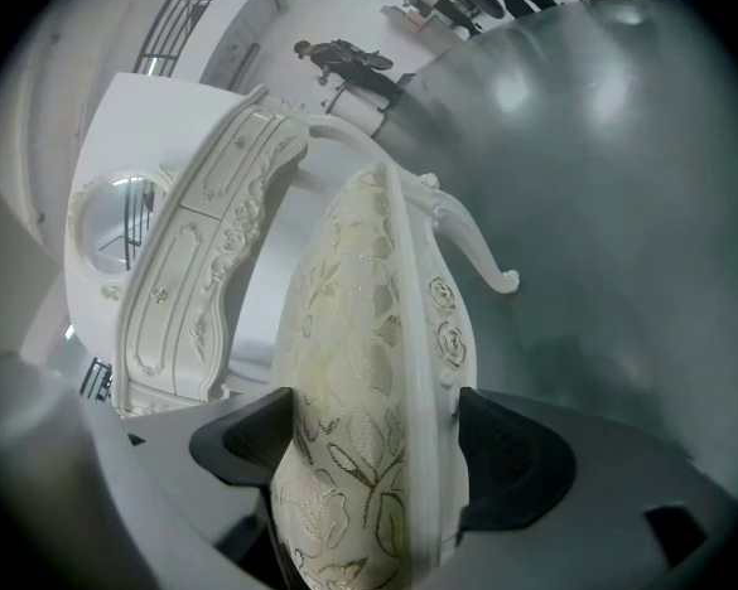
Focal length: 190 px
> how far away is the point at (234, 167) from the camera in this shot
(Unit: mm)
369 mm
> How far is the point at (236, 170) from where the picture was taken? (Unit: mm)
373 mm
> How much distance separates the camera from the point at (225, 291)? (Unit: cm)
36.9 cm
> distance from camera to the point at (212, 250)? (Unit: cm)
35.1 cm
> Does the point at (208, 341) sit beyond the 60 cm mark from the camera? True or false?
false
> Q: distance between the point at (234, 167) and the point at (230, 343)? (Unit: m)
0.425 m
